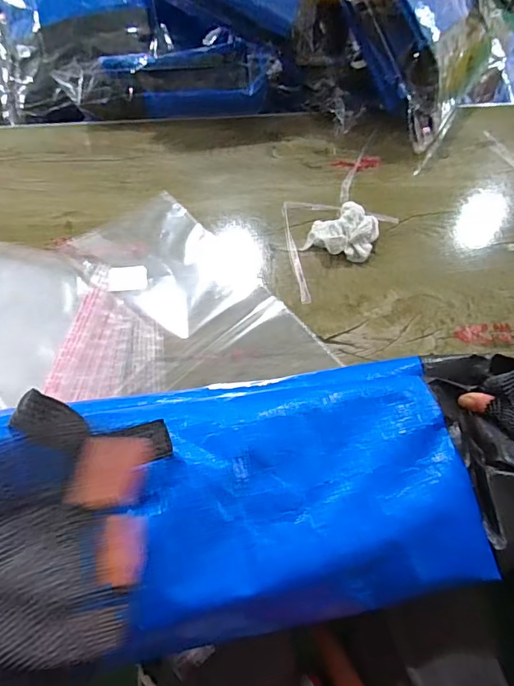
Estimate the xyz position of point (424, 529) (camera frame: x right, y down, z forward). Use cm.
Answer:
(14.1, 15.7, 38.7)

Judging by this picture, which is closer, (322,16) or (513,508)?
(513,508)

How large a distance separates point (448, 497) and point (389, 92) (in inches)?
20.79

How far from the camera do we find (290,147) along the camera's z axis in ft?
2.10

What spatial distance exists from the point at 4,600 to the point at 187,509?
122 mm

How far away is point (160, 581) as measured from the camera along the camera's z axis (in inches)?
12.53

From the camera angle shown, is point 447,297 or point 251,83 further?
point 251,83

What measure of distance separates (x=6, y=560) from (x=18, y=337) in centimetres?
29.4

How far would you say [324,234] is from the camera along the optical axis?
0.56m

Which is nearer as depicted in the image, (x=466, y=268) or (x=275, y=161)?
(x=466, y=268)

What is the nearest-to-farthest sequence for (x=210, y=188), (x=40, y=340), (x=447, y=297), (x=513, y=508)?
1. (x=513, y=508)
2. (x=40, y=340)
3. (x=447, y=297)
4. (x=210, y=188)

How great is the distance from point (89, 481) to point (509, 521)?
0.36m

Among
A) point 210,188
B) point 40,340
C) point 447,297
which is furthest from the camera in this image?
point 210,188

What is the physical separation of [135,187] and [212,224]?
11.5cm

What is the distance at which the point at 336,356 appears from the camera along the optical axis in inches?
19.80

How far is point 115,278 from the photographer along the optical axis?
1.730ft

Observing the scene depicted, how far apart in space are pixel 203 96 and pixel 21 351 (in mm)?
410

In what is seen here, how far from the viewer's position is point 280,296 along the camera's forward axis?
1.762 feet

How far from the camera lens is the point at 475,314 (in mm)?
537

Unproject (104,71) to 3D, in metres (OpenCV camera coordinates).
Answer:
(-0.202, -0.361, 0.612)

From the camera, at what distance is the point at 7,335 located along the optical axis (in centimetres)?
49.9

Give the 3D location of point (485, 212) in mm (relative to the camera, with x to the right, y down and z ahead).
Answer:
(300, -171, 606)

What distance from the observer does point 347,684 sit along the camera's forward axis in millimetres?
448
